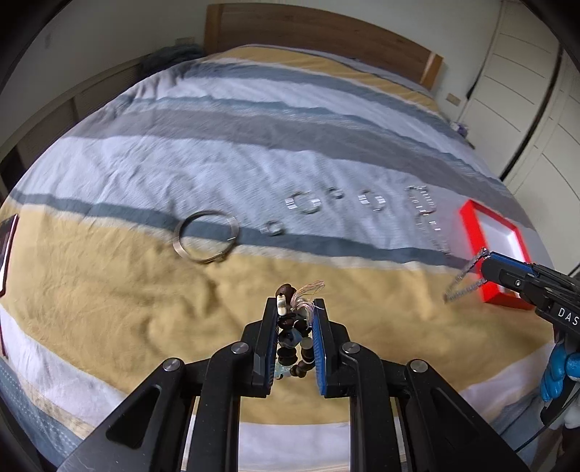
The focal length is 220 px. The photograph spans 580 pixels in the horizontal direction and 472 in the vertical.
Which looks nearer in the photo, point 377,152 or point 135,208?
point 135,208

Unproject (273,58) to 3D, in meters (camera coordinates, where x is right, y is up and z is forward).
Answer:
(-0.119, 1.061, 0.920)

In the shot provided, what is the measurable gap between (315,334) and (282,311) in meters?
0.02

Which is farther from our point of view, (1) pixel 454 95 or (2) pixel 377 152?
(1) pixel 454 95

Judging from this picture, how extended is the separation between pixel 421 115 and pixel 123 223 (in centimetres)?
125.5

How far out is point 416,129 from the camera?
2.094 feet

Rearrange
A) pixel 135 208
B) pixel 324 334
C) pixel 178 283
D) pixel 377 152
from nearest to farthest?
pixel 324 334 < pixel 178 283 < pixel 135 208 < pixel 377 152

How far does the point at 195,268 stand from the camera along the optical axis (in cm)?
20.0

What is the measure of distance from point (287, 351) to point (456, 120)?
247.8 centimetres

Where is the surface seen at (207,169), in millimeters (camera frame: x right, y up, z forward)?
(-125, 112, 289)

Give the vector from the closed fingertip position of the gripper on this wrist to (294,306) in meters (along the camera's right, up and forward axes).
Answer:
(0.000, 0.007, -0.026)

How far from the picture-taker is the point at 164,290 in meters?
0.18

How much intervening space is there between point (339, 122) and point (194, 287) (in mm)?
482

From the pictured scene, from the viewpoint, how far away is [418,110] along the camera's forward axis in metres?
0.92

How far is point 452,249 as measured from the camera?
0.29m

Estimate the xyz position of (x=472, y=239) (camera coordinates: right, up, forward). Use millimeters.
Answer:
(320, 15, 311)

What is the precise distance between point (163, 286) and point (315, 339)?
0.16 meters

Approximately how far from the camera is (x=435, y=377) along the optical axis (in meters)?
0.05

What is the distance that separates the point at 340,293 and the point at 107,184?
0.34 meters

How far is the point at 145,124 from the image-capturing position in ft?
1.12

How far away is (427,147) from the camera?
538mm

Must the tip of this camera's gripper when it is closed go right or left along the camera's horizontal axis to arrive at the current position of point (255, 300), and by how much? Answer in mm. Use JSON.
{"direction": "left", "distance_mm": 35}

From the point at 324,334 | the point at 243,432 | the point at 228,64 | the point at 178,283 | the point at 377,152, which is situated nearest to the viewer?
the point at 324,334

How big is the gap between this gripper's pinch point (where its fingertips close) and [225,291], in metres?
0.09

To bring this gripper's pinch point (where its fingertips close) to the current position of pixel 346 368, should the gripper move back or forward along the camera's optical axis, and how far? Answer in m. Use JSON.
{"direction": "back", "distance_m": 0.061}

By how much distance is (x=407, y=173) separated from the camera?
0.38 metres
